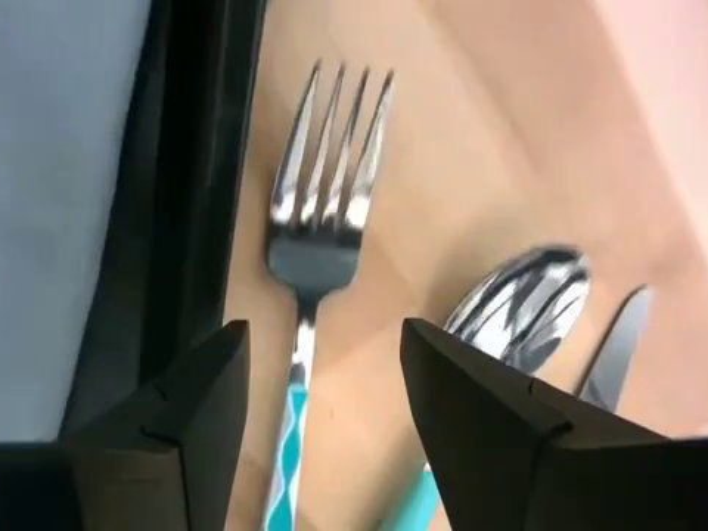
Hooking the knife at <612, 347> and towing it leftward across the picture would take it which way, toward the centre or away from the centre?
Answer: Toward the centre.
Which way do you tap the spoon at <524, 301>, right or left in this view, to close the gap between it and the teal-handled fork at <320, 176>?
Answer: Left.
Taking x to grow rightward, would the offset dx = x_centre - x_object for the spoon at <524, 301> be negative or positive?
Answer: Negative.
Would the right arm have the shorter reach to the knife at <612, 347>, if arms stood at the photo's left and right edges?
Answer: Yes.
